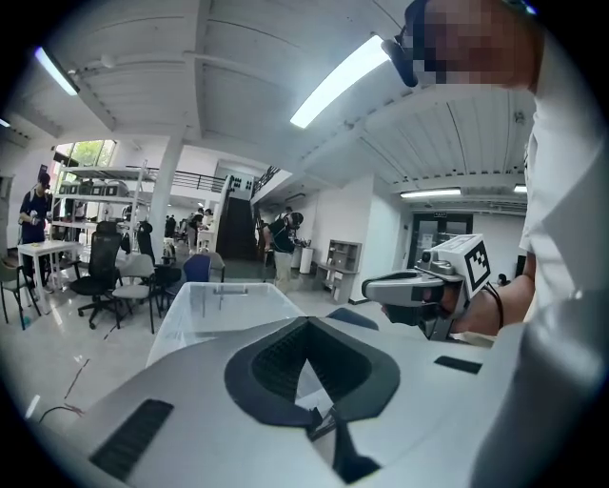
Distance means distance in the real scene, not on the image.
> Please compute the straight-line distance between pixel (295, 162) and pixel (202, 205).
Straight line: 7.2m.
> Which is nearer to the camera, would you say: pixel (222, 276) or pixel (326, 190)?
The closer one is pixel (222, 276).
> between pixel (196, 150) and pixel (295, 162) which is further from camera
Farther: pixel (196, 150)
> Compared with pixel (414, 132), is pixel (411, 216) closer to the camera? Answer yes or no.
No
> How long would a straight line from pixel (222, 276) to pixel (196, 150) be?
approx 7.9m
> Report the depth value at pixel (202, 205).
7.1m.
